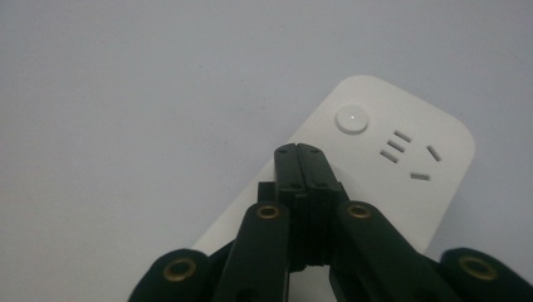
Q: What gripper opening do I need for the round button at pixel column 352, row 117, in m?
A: 0.014 metres
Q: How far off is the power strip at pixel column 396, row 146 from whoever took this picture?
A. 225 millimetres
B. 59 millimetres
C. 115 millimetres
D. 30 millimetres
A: C.
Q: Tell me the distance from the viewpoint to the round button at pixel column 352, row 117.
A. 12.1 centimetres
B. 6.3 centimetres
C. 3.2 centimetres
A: A.
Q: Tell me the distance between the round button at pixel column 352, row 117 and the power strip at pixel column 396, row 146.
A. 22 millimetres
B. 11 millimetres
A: A.
